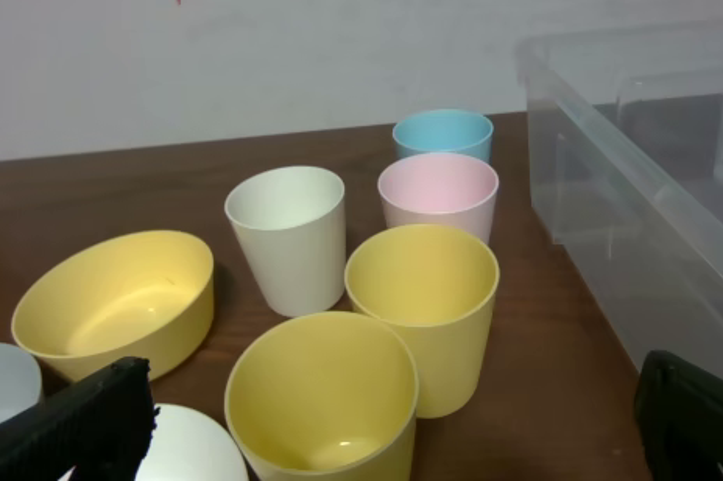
Q: With 12 o'clock as straight ahead, which is closer to the direction of the bowl seen at (119,304) for a viewer at the camera looking where it looks: 3 o'clock or 9 o'clock?
Options: 9 o'clock | 3 o'clock
A: 9 o'clock
Q: Using the usual image convention with the origin at the top-left corner, which has a smaller row index: the pink cup seen at (437,186) or the yellow cup seen at (423,268)?
Options: the yellow cup | the pink cup
A: the pink cup
